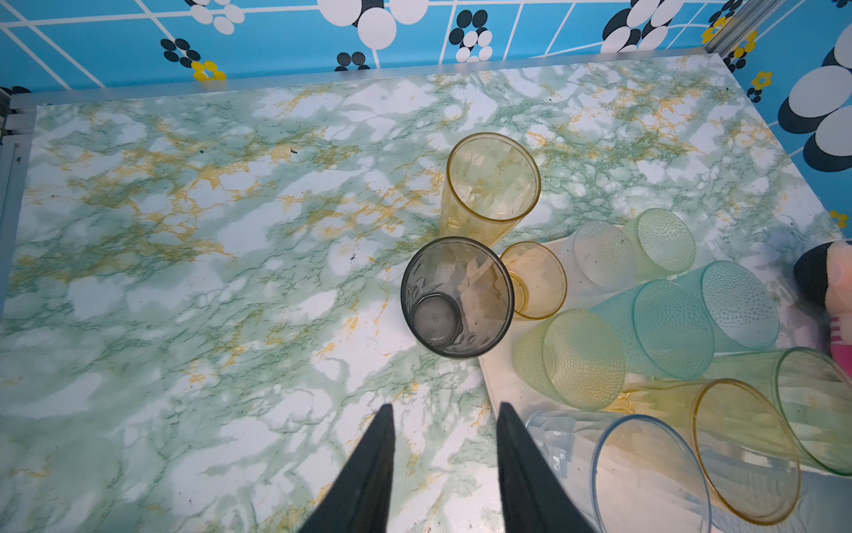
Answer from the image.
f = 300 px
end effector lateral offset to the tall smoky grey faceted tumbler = 1.5 cm right
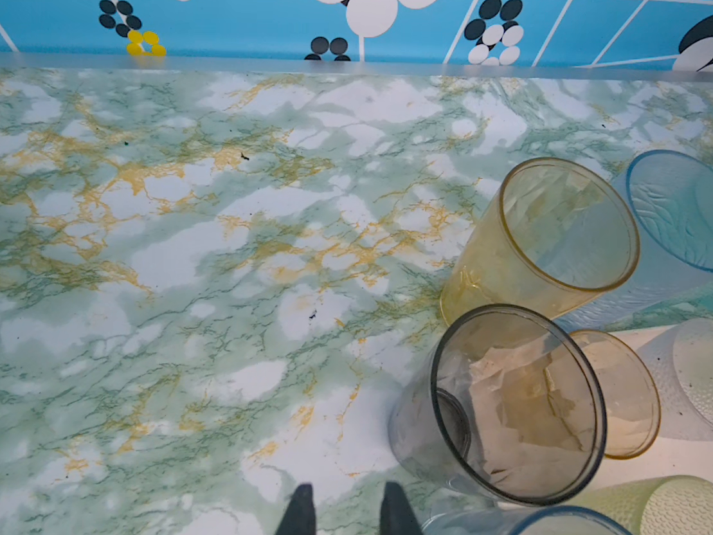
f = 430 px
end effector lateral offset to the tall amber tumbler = 14.2 cm right
